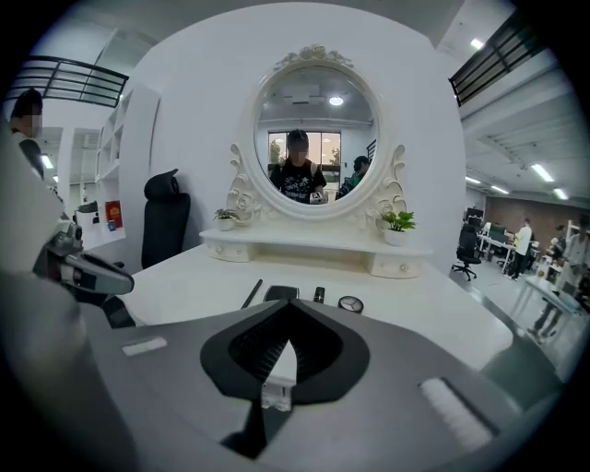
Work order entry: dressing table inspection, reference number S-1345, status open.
**Please report the distance between the lens and the point at (173, 239). Reply in plain English.**
About 57.7cm.

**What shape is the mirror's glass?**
The mirror's glass is round or slightly oval.

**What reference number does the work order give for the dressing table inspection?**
The reference number is S-1345.

**Give the depth of the point at (396, 186) relative to the camera. Reply in plain English.**
Approximately 38.7cm.

**Distance of the point at (314, 253) from the lens? Reply in plain English.**
Somewhere near 49.0cm.

**Which is the more distant of the point at (221, 177) and the point at (255, 231)? Reply in plain English.**
The point at (221, 177) is deeper.

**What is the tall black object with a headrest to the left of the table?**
It is an office chair.

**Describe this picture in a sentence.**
A gripper camera looks out over a white dressing table with an ornate mirror, two potted plants and a few small items on top, in a large room where people are at work in the background.

